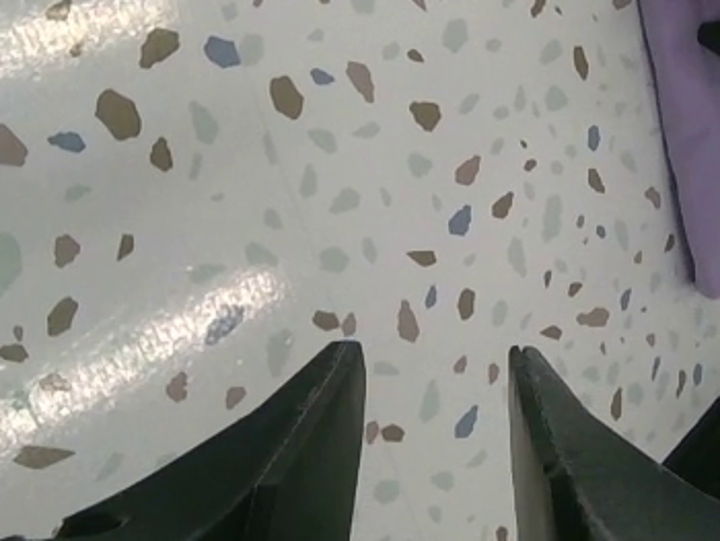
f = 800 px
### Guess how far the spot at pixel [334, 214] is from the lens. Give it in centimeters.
Around 35.9 centimeters

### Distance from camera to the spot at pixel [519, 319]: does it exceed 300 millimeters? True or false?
True

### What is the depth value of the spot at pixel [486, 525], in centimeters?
Around 42.3 centimeters

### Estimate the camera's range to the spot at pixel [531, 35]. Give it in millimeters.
Around 432 millimeters

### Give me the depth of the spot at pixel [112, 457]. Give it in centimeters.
Around 30.7 centimeters

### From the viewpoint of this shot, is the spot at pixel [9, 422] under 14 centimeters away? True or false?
False

